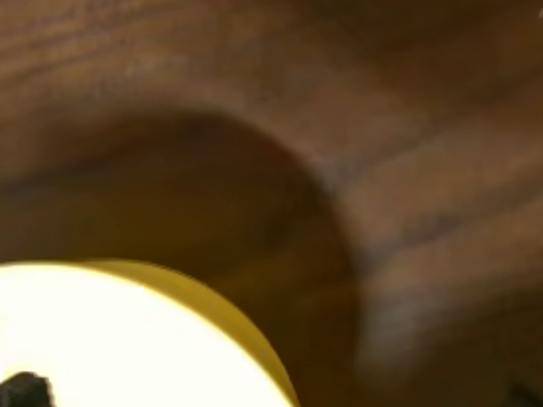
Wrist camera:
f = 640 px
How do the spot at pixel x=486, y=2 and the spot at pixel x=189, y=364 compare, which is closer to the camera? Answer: The spot at pixel x=486, y=2 is closer.
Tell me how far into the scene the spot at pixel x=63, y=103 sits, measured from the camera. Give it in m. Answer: About 0.171 m.
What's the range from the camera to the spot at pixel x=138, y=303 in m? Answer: 0.176 m.
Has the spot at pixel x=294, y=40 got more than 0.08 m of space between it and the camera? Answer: Yes
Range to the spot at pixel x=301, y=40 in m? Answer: That's 0.161 m.
